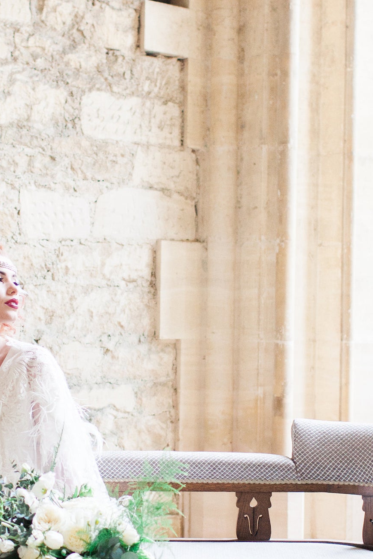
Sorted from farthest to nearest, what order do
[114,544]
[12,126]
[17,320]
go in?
[12,126], [17,320], [114,544]

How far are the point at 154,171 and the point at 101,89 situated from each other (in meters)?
0.42

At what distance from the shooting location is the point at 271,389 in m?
4.61

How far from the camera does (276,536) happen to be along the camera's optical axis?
4.65m

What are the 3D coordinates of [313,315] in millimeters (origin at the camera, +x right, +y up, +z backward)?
(547, -154, -4761)

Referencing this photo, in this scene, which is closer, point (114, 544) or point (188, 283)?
point (114, 544)

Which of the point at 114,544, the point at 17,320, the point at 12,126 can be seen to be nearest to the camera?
the point at 114,544

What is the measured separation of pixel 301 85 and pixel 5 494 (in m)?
2.55

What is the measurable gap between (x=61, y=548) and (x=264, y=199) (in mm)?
2311

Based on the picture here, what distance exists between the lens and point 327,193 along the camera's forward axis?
474 cm

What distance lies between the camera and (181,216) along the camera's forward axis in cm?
474

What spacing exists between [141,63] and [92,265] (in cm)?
89

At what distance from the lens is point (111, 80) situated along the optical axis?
178 inches

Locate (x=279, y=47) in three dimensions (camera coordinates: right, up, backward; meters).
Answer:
(0.39, 0.99, -4.62)

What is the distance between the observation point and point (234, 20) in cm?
473

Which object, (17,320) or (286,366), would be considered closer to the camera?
(17,320)

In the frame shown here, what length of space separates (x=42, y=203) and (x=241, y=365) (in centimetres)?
111

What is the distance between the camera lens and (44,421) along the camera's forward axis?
120 inches

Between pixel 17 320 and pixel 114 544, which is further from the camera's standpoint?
pixel 17 320

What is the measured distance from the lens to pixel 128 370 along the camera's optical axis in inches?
180

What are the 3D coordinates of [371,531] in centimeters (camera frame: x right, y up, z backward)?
(58, -79, -347)

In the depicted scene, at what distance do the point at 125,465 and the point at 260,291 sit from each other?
130cm

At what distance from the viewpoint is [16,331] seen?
3735mm
